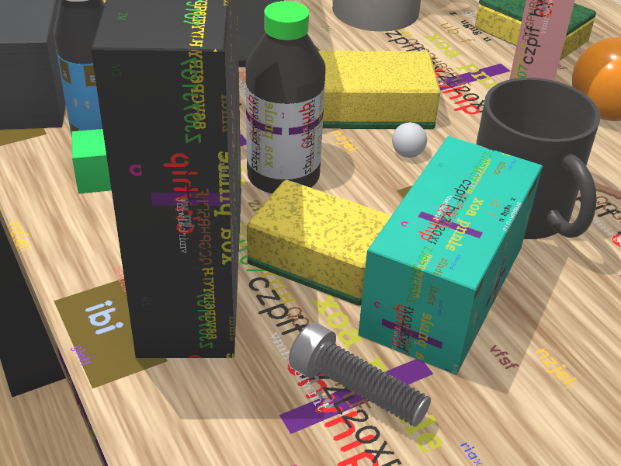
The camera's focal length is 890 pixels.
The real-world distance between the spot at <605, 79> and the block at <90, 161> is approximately 409 mm.
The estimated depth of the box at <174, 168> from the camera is 447 mm.
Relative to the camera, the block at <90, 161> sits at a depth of 642 mm.
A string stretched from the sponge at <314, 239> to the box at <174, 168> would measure 151 mm.
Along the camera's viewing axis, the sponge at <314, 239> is 575 mm out.
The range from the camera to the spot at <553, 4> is 668 mm.
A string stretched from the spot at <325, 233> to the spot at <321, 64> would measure 124 mm.
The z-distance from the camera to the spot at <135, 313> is 517 mm.
